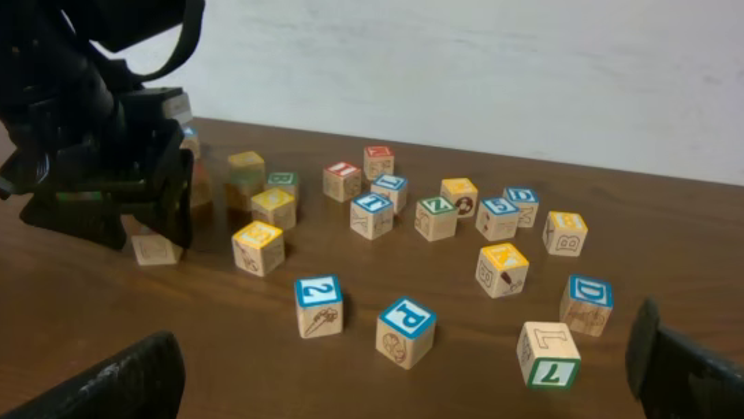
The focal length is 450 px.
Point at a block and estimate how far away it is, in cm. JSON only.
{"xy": [408, 321], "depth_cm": 29.3}
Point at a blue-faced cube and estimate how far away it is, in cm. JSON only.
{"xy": [498, 211], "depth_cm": 42.5}
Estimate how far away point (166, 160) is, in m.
0.298
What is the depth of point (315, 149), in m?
0.585
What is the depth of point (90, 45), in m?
0.262
